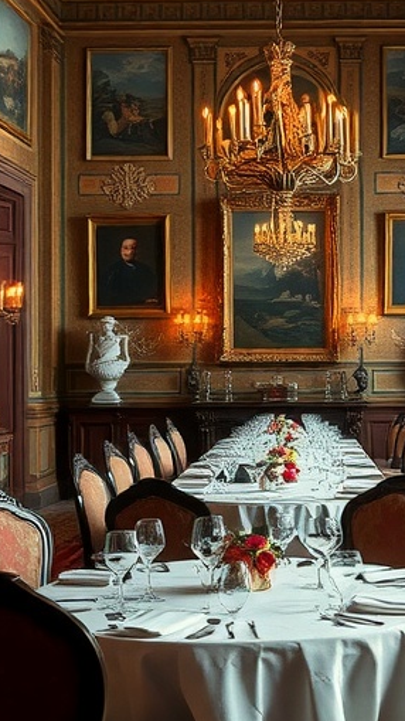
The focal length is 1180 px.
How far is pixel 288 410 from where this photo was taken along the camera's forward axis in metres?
12.9

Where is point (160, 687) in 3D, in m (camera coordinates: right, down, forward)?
(-0.11, 0.91, 3.39)

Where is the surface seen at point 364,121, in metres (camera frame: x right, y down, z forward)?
(1.86, -2.74, 13.33)

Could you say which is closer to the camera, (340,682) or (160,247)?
(340,682)

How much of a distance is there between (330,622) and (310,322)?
9917mm

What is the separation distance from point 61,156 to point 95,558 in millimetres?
9587

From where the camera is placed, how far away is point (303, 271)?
1332 cm

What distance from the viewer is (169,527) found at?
17.1 feet

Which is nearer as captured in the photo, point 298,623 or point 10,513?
point 298,623

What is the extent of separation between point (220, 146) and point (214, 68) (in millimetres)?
6031

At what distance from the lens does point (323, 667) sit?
10.9 ft

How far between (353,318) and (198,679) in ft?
33.7

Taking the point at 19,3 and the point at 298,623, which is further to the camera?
the point at 19,3

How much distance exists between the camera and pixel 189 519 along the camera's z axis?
519 cm

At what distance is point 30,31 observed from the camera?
40.3ft

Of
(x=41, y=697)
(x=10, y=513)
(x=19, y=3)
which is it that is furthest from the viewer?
(x=19, y=3)

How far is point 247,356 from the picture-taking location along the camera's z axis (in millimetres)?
13276

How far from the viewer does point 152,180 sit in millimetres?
13526

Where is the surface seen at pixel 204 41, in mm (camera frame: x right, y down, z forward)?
(19, -3652, 13366)

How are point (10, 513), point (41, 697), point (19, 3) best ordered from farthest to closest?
point (19, 3) → point (10, 513) → point (41, 697)

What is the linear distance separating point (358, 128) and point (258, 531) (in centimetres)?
959

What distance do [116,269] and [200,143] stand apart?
5.65ft

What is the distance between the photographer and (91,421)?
43.4 feet
